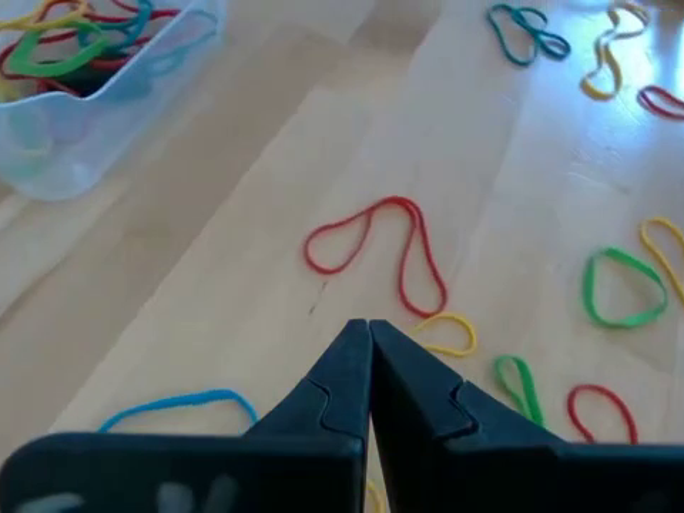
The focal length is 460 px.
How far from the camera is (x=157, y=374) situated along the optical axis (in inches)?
8.26

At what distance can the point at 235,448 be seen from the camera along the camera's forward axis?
3.4 cm

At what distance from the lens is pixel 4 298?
206 millimetres

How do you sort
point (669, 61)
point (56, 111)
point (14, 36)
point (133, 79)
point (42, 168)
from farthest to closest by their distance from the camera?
point (669, 61) > point (14, 36) > point (133, 79) > point (42, 168) > point (56, 111)

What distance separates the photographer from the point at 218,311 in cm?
23.1

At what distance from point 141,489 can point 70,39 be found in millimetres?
327

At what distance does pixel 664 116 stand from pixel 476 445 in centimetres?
45.0

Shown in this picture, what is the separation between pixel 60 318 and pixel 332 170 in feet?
0.564

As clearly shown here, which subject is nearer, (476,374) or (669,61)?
(476,374)

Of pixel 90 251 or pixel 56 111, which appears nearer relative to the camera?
pixel 56 111

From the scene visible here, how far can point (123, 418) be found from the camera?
198 mm

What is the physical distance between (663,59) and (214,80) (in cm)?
40.8

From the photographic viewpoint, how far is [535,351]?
0.269 meters

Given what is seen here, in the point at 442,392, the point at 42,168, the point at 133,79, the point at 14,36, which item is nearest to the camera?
the point at 442,392

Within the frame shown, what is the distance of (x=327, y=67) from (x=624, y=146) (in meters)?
0.239

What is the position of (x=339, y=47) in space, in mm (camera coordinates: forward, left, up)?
(341, 2, 154)

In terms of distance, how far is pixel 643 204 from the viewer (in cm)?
34.7

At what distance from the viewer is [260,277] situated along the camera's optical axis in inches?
9.64

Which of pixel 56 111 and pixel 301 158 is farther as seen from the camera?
pixel 301 158

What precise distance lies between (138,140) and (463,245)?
0.671ft

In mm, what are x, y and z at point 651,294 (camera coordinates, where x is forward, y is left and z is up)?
(310, -200, -25)

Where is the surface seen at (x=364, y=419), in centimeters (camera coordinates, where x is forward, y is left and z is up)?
(6.3, -0.3, -2.2)

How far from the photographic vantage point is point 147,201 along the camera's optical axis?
24.7cm
